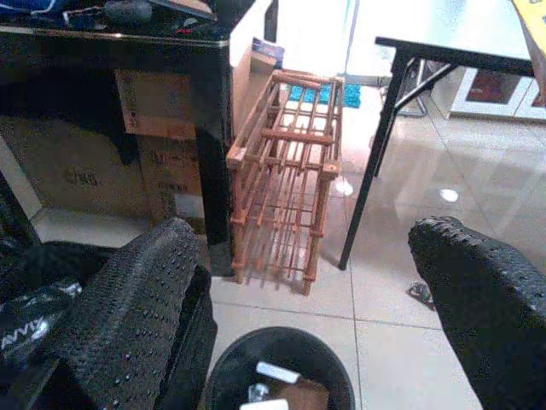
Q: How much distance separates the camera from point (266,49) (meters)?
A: 1.236 meters
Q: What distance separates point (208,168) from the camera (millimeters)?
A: 763 millimeters
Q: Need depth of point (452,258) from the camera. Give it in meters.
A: 0.083 meters
